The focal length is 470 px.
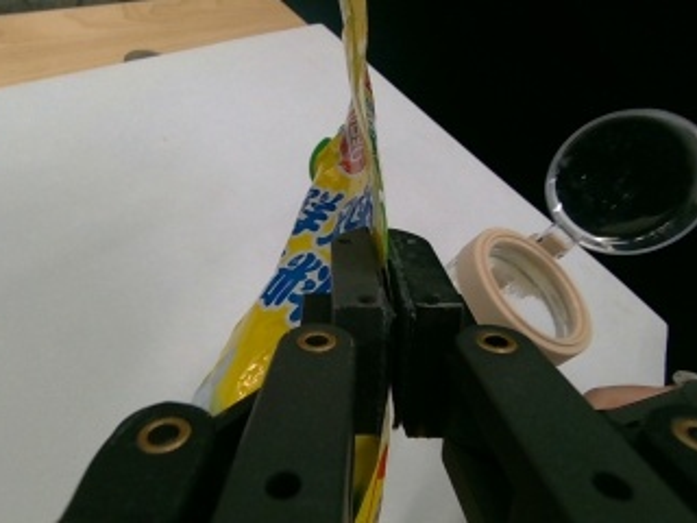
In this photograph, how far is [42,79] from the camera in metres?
0.298

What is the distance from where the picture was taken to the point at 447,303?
0.082 metres

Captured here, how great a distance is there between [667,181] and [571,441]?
25.9 centimetres

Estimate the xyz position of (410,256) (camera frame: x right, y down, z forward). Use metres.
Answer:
(0.013, -0.001, 0.102)

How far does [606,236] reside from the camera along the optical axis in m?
0.277

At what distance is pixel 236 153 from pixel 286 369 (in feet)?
0.995

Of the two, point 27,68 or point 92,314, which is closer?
point 92,314

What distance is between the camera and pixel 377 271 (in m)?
0.098

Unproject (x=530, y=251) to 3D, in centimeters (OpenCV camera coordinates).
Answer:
(10.6, -0.6, 28.0)

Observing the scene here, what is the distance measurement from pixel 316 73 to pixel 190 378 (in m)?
0.346

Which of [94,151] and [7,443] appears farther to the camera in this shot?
[94,151]

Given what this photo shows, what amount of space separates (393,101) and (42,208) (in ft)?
1.209

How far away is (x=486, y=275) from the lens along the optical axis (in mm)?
239

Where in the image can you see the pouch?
[347, 173]

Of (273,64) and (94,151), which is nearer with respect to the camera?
(94,151)

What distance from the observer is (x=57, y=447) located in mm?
188

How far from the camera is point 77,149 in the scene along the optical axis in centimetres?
28.0

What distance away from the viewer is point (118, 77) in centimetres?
33.3
